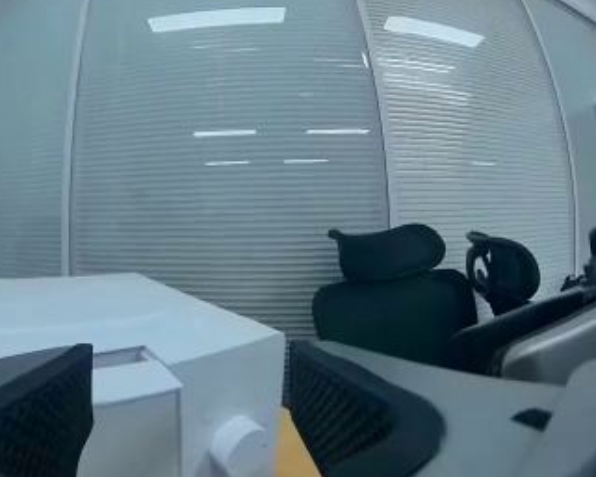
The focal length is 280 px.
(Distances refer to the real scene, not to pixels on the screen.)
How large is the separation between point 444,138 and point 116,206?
1.149m

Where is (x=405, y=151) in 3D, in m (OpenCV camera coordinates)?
(0.368, -0.278, 0.944)

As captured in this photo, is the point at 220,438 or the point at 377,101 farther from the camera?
the point at 377,101

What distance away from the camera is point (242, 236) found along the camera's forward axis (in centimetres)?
84.7

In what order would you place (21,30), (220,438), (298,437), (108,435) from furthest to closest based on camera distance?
(21,30) → (298,437) → (220,438) → (108,435)

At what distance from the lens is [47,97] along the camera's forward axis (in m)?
0.664

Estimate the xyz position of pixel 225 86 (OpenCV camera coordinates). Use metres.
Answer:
(-0.212, -0.500, 0.820)

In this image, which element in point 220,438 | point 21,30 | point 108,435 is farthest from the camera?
point 21,30

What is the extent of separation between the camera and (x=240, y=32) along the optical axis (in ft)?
2.704

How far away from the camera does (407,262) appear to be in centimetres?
77.1

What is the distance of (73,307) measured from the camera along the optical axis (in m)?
0.192

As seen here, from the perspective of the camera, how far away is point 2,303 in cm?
15.7

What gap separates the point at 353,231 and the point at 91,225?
847 mm

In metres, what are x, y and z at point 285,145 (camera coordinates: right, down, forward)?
(-0.031, -0.290, 0.868)

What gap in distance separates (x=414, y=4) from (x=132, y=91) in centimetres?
118.0

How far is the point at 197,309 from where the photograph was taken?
9.43 inches

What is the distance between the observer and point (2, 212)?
2.106 ft

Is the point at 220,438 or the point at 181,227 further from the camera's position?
the point at 181,227

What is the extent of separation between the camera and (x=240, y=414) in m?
0.170

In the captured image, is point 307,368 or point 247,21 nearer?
point 307,368

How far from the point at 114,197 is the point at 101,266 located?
23.5cm

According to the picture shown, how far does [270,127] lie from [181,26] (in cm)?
50.9

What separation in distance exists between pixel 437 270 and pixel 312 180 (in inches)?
17.36
